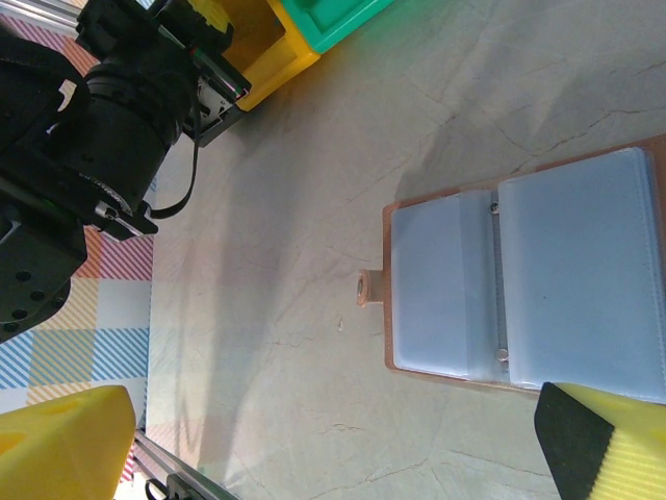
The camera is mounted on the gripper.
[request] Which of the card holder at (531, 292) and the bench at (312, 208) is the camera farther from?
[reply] the bench
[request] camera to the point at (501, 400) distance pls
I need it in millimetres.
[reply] 199 mm
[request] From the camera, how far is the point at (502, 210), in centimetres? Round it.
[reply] 20 cm
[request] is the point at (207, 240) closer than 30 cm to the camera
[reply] no
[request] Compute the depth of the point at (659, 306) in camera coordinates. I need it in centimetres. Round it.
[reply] 14 cm
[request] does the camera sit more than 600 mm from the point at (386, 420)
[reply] no
